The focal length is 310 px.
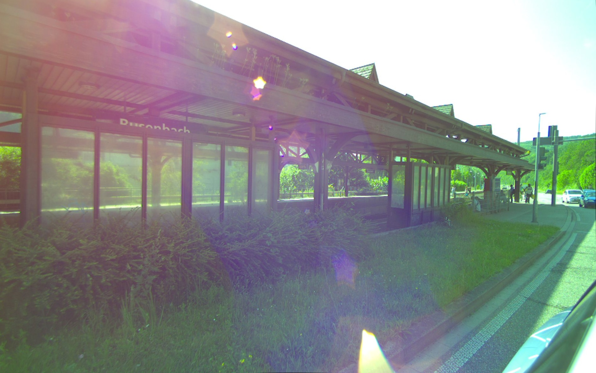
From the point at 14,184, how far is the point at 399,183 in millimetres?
20798

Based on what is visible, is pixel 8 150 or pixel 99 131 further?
pixel 8 150

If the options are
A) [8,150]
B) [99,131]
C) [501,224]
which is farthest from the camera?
[8,150]

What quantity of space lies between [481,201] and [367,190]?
2145 centimetres

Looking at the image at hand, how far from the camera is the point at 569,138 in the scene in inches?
981

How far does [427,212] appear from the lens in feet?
37.8

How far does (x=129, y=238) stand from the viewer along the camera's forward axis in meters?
10.3

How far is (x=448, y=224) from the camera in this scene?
1029 centimetres

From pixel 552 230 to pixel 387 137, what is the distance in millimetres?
5698

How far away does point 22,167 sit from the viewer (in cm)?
1643

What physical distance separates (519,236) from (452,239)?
2.20m

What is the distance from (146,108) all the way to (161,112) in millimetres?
310

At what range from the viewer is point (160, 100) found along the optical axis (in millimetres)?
5385

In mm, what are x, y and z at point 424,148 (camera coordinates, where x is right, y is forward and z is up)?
(5229, 12331, 1333)

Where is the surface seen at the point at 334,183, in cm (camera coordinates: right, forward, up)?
(515, 3954, -2)

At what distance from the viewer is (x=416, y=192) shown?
35.6ft

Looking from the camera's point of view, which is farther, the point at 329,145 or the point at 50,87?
the point at 329,145

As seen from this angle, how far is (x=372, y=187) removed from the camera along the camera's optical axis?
43487mm

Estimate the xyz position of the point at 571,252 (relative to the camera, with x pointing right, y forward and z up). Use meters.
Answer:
(6.36, 7.05, -1.53)

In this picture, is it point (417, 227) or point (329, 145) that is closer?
point (329, 145)

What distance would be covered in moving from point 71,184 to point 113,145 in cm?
69

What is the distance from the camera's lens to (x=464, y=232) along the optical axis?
843 centimetres

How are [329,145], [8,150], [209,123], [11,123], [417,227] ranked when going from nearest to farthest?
[209,123] < [329,145] < [417,227] < [11,123] < [8,150]
